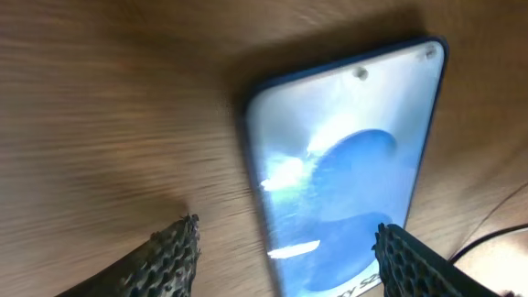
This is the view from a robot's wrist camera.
(1) Is the phone inside 0.8 inches of the manipulator's finger tips? Reply YES or NO.
Solution: NO
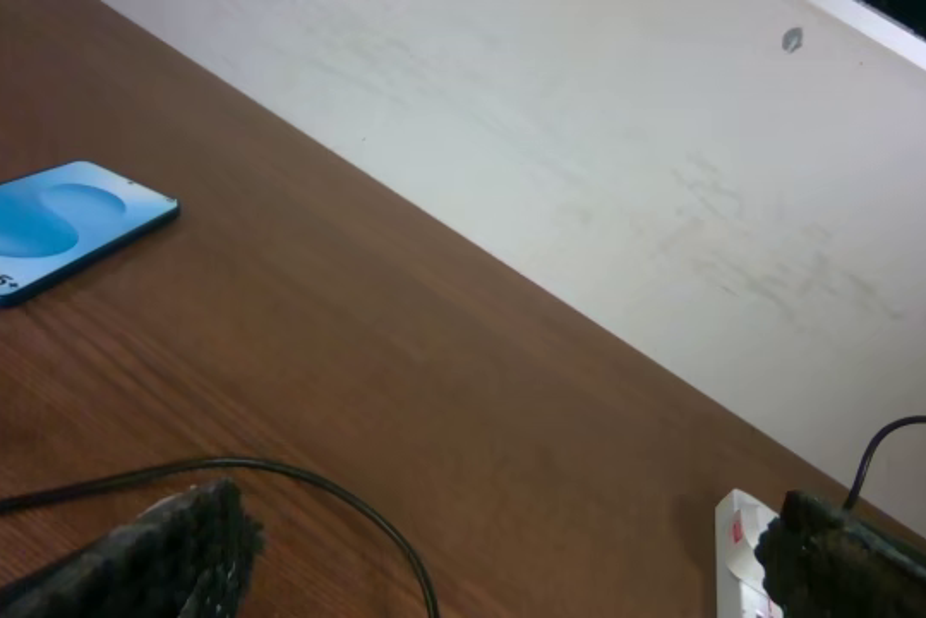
(2) Is the phone inside 9 inches of the manipulator's finger tips? Reply YES or NO.
Solution: NO
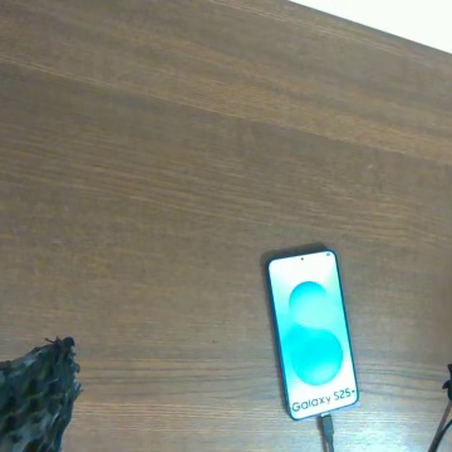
(3) Is the phone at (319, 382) inside 10 inches of the manipulator's finger tips? Reply YES or NO.
Solution: NO
